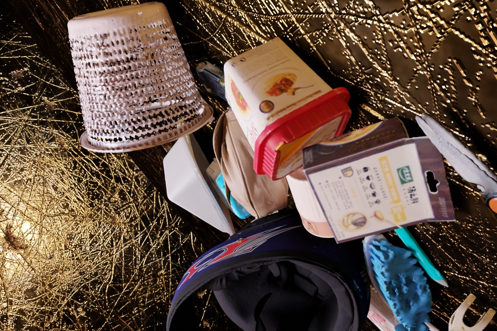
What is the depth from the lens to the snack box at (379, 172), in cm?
43.6
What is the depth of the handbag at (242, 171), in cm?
65.0
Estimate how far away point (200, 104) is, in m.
0.80
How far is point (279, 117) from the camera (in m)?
0.42
